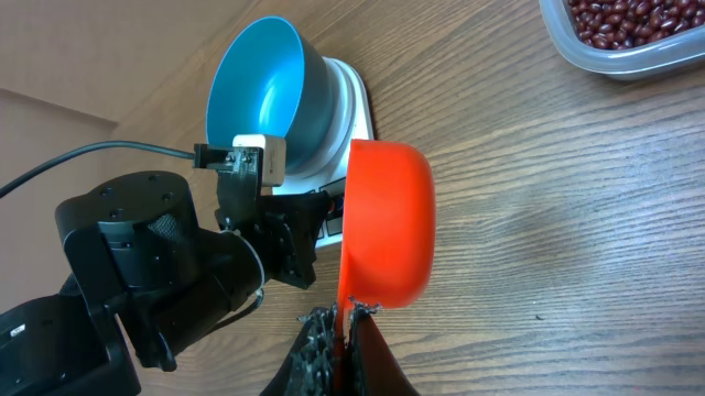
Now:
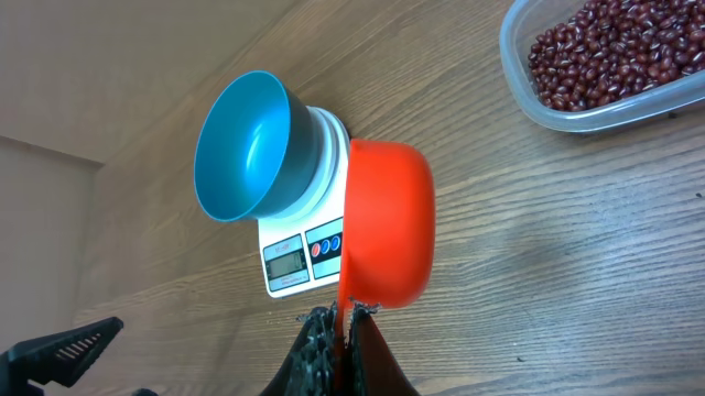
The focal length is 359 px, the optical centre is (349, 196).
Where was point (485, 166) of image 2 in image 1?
[511, 118]
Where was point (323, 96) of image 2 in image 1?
[339, 46]
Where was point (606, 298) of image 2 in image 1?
[636, 257]
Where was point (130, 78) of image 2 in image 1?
[140, 32]
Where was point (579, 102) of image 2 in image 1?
[625, 42]
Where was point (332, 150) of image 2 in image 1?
[348, 103]
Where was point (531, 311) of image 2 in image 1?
[553, 270]
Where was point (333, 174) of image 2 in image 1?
[349, 128]
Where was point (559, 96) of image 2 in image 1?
[601, 36]
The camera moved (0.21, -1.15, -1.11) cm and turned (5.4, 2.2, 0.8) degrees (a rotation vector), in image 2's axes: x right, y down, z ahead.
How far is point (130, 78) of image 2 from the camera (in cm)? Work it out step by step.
Same point in image 1: (140, 32)
Lens distortion: small
Corrected for the turn = (140, 32) rotated by (-5.4, -2.2, -0.8) degrees = (127, 71)
Parallax in y = 71 - 78 = -7 px, too small to triangulate
Depth ≈ 66.3 cm
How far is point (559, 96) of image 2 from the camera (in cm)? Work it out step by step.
Same point in image 1: (601, 36)
Lens distortion: small
Corrected for the turn = (601, 36) rotated by (-5.4, -2.2, -0.8) degrees = (571, 75)
Parallax in y = 75 - 96 = -21 px
Pixels from centre = 75 - 196 = -121 px
Depth = (focal length × move down - pixels from centre × move ahead) / parallax = (359 × (-1.15) - (-121) × (-1.11)) / (-21) = (-412.85 - 134.31) / (-21) = -547.16 / (-21) = 26.1 cm
